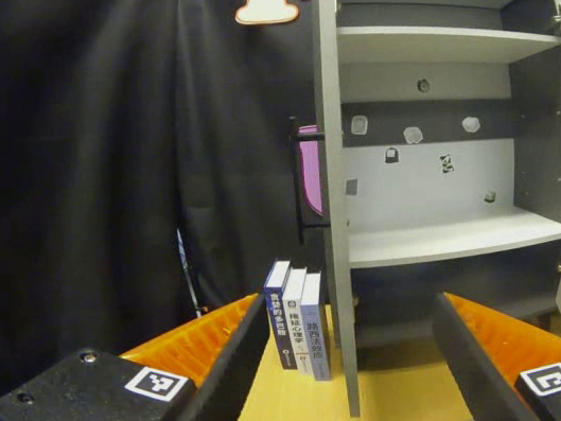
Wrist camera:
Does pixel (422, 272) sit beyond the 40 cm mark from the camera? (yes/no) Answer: Yes.
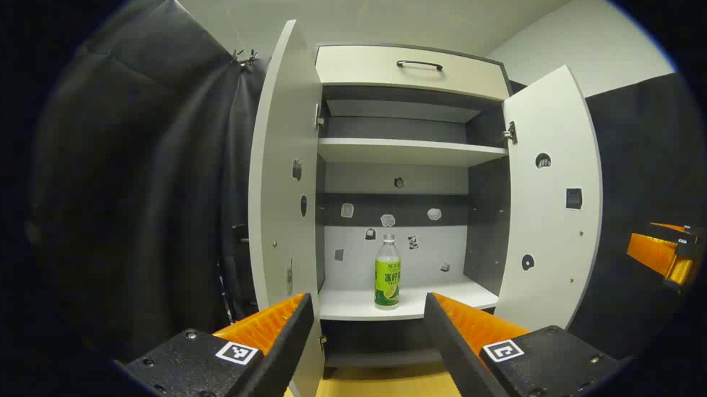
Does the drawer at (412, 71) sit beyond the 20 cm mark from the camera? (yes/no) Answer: Yes.
